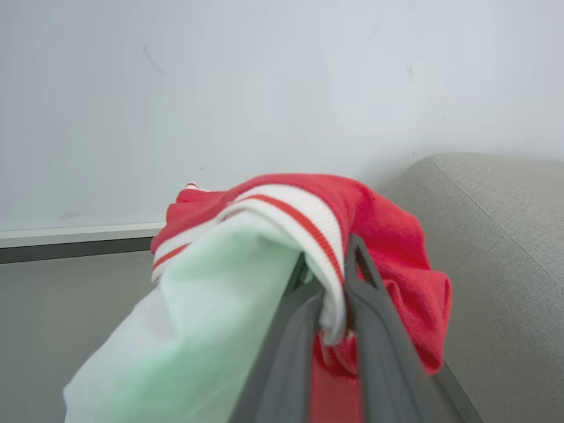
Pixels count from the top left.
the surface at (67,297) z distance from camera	53.2 centimeters
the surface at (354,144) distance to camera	62.2 centimeters
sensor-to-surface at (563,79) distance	67.2 centimeters
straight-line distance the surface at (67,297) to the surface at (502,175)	77.1 centimeters
